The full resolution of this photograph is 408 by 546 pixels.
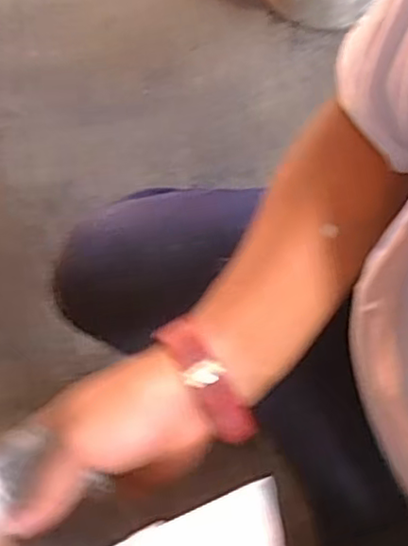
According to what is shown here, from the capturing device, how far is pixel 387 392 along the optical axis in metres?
0.473

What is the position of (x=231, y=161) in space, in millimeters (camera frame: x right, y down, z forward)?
(45, -180, 1002)

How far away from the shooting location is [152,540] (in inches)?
13.84

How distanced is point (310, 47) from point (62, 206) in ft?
1.651

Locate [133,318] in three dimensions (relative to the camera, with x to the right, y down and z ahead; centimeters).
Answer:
(-6.4, 4.0, 60.6)

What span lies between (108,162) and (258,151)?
243 mm

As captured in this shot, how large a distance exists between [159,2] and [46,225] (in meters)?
0.460

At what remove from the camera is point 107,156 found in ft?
3.373

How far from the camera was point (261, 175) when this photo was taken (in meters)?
0.988

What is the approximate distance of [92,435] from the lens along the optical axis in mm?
376

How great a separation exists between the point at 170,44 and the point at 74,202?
12.76 inches

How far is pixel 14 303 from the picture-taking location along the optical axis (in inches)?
37.30

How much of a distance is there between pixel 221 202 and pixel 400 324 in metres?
0.248

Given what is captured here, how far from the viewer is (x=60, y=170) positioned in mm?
1019

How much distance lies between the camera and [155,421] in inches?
15.22

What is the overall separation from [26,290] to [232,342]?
0.611 m

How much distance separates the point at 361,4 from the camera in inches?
39.63

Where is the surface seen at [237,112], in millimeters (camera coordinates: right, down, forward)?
(56, -269, 1035)
